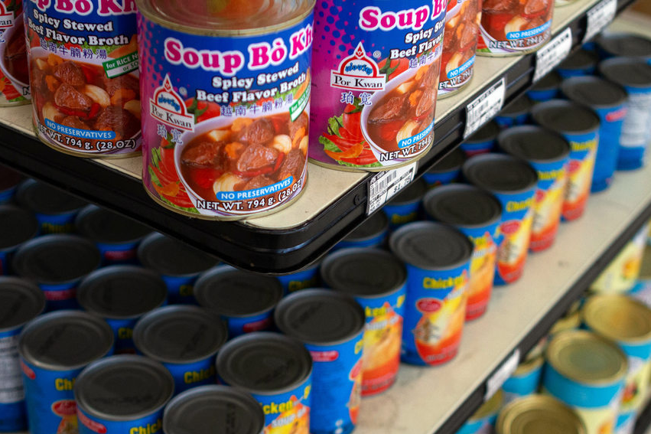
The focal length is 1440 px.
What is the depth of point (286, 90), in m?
0.88
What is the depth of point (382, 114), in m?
0.94
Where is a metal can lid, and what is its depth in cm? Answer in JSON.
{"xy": [214, 420], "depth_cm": 105.0}
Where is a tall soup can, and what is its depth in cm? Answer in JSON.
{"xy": [378, 307], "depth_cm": 115.9}
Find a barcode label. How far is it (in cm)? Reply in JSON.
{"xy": [484, 108], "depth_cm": 107.3}
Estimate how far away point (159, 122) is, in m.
0.89
